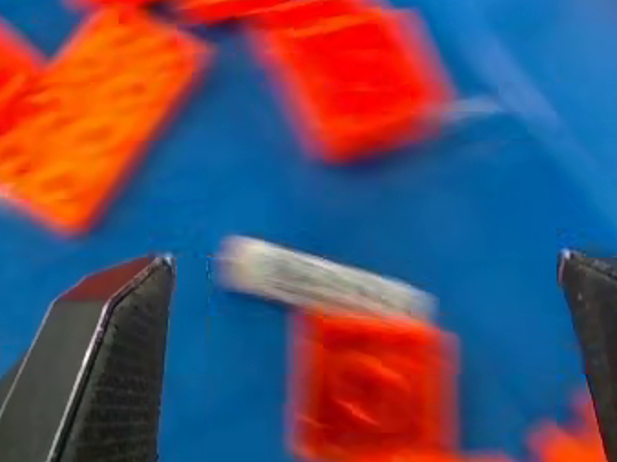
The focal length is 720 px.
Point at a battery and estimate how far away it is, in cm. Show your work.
Position in the image: (324, 280)
Endpoints: (216, 256), (433, 315)
Span in the image = √((433 − 216)² + (315 − 256)²) = 225 px
Real span ≈ 5.3 cm
Distance from the camera = focal length × real span / span in the image = 720 × 5.3 / 225 = 17.0 cm
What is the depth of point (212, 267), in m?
0.173
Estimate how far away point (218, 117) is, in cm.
18.9
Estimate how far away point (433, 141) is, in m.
0.188
